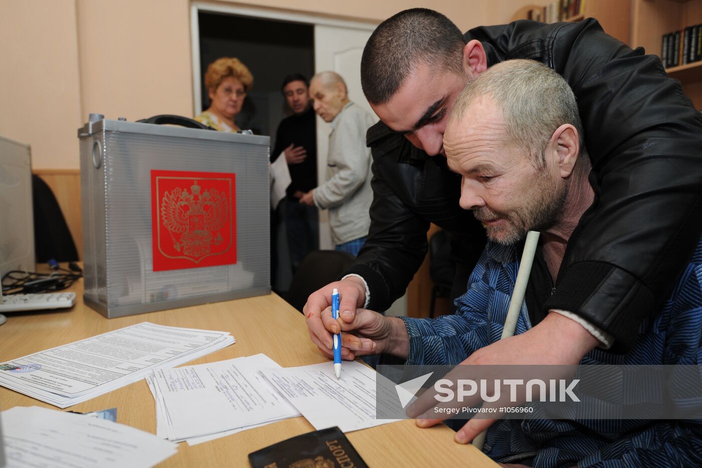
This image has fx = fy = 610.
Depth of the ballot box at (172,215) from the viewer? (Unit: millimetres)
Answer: approximately 1358 mm
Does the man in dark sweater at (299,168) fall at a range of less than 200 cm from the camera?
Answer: no
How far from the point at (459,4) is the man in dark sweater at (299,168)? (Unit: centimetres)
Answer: approximately 154.9 cm
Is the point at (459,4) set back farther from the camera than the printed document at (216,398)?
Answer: yes
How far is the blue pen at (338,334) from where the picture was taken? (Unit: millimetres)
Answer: approximately 977 mm
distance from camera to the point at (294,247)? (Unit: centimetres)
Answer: approximately 340.1 cm
